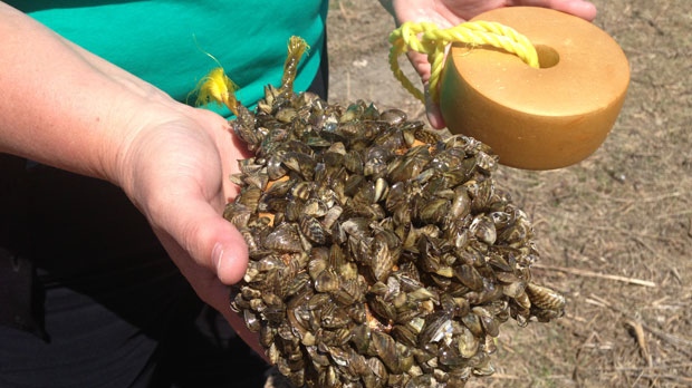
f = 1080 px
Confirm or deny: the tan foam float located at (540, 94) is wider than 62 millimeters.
yes
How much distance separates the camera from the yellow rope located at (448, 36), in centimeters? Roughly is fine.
The yellow rope located at (448, 36) sits about 73 centimeters away.
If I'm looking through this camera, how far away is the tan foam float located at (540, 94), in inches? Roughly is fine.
The camera is 28 inches from the tan foam float located at (540, 94).
